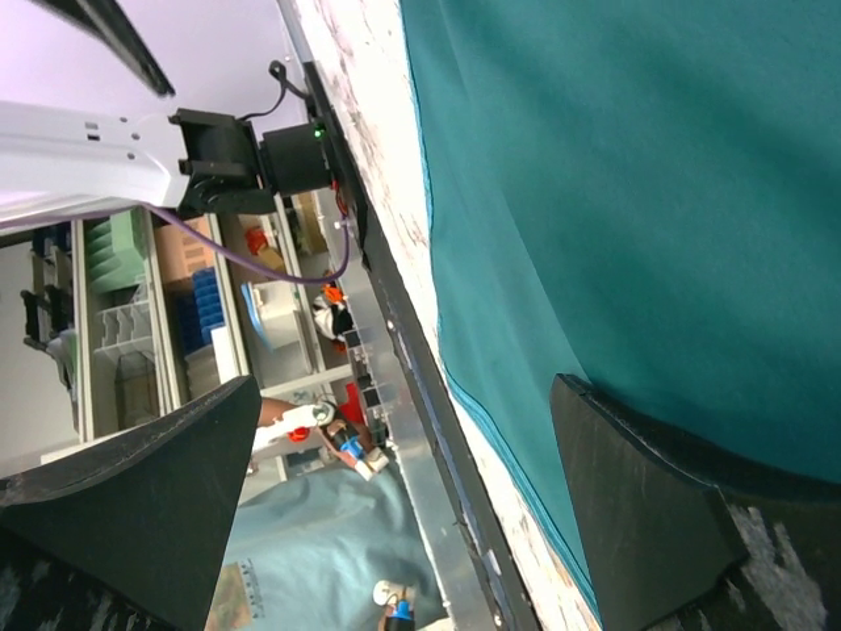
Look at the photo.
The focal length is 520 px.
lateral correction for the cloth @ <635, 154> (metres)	right by 0.044
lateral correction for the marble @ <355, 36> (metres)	left by 0.031
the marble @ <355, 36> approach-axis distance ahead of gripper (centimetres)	23.1
